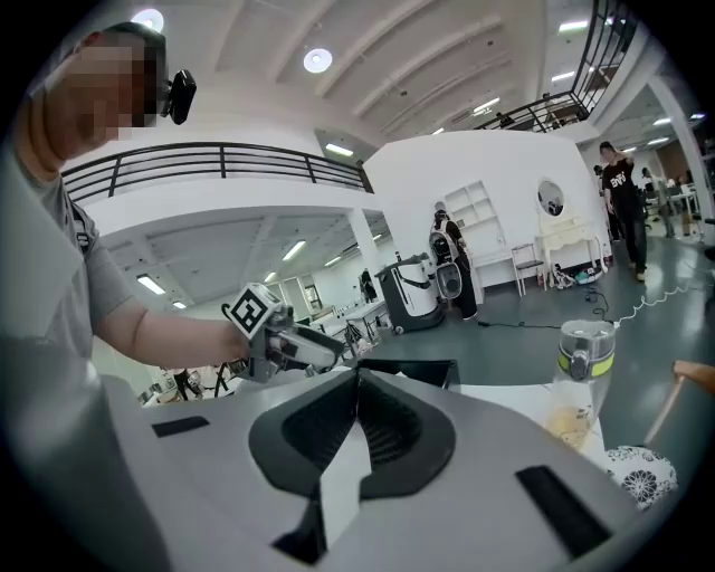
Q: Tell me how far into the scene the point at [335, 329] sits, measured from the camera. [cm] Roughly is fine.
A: Its depth is about 235 centimetres.
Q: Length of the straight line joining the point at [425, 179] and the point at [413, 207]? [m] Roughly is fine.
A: Roughly 0.56 metres in a straight line.
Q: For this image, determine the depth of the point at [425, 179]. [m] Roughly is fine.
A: The point at [425, 179] sits about 2.67 metres away.
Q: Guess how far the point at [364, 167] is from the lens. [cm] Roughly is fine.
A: Maybe 345 centimetres.
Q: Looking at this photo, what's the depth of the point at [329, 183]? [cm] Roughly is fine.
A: Its depth is about 299 centimetres.
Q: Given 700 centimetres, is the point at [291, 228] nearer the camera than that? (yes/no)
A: Yes.
